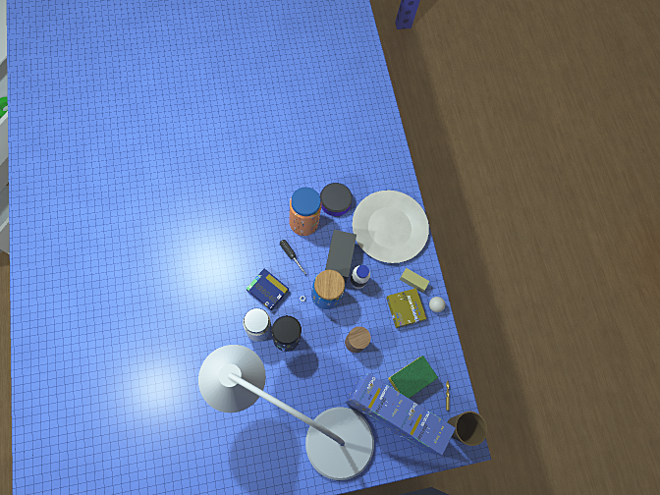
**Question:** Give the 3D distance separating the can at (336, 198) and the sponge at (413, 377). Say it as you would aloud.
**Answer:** forty-nine centimetres

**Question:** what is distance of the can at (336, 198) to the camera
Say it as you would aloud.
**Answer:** one hundred thirty-seven centimetres

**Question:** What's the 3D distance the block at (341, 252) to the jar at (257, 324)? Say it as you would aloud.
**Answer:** twenty-eight centimetres

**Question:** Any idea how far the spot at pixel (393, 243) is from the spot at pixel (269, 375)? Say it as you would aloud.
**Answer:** forty-six centimetres

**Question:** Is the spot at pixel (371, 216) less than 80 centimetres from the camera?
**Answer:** no

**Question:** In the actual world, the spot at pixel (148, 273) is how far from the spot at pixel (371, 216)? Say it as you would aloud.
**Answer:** fifty-nine centimetres

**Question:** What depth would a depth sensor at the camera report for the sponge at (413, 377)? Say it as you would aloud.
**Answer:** one hundred twenty-four centimetres

